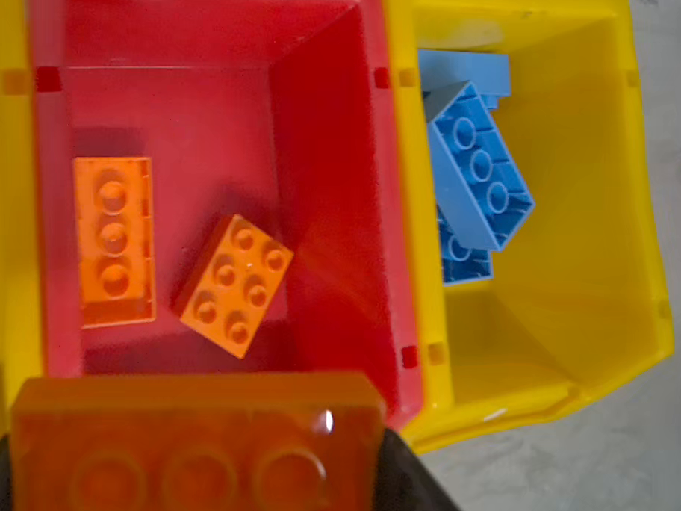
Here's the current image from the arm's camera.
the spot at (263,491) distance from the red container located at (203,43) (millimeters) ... 157
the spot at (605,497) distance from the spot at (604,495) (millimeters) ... 1
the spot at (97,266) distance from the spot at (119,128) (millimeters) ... 57
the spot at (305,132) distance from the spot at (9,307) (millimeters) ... 135
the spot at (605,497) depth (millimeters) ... 365
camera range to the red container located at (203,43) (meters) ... 0.187
